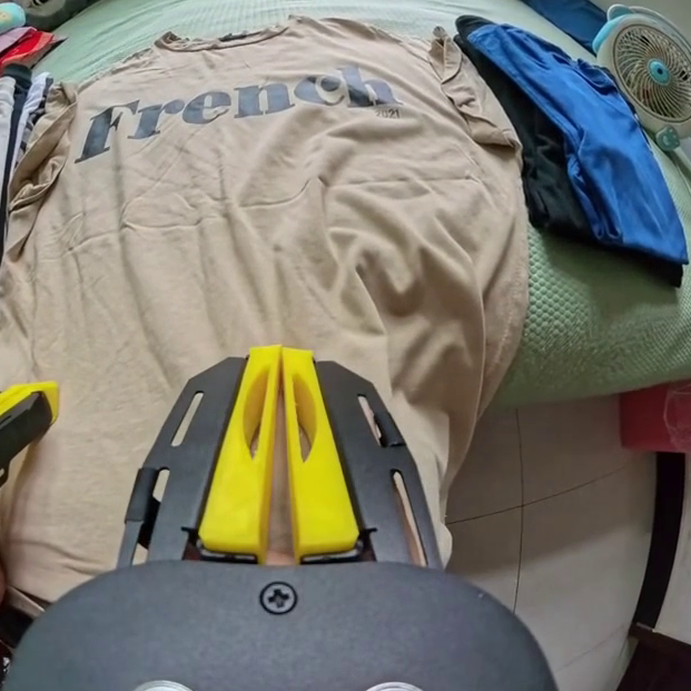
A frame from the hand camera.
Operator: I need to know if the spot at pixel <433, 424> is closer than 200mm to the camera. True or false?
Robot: false
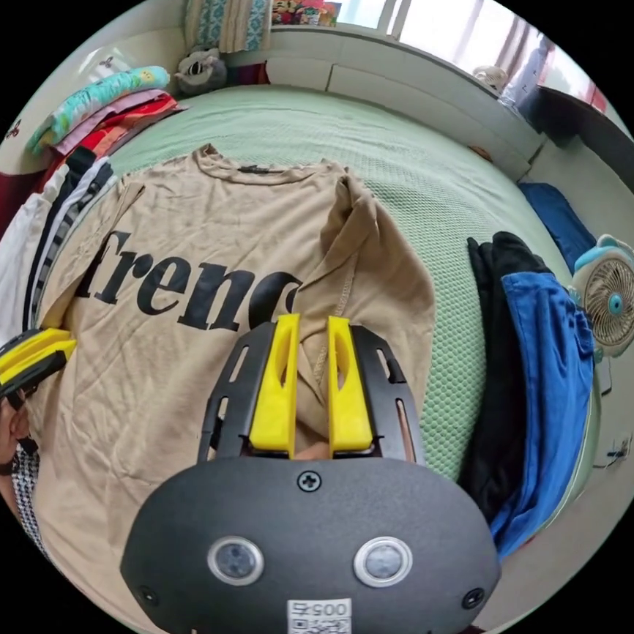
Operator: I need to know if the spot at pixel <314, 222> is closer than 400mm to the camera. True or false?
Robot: true
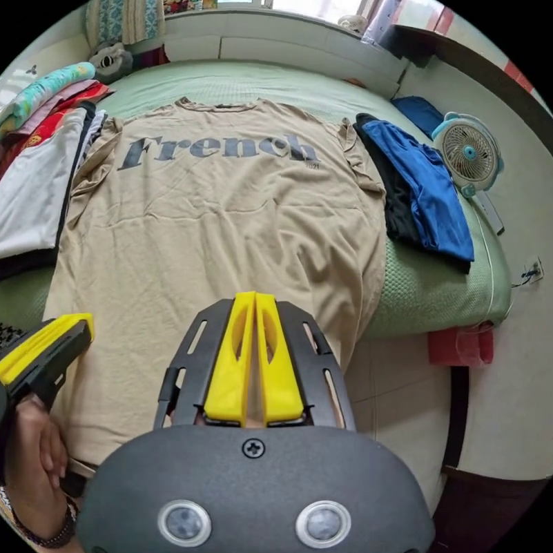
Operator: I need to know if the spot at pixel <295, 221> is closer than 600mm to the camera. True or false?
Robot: true
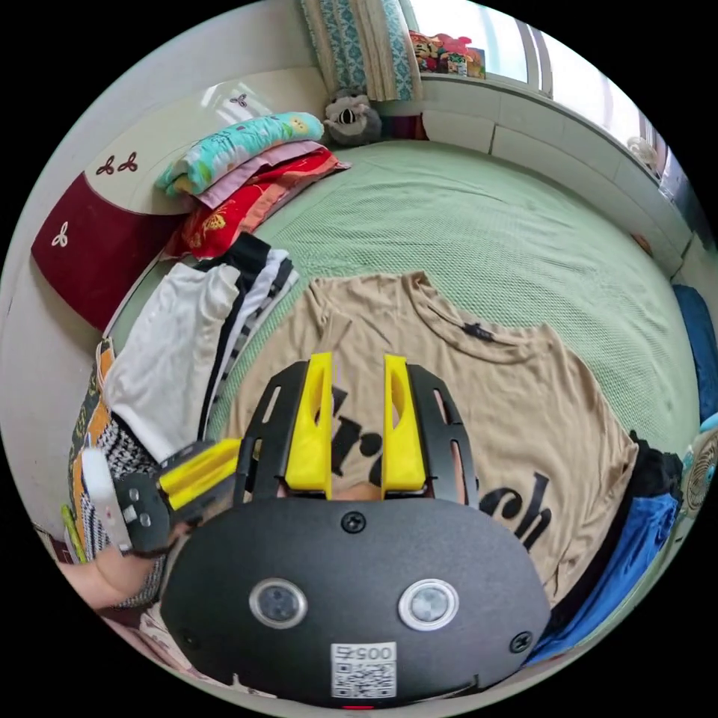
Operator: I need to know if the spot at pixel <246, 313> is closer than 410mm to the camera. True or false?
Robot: true
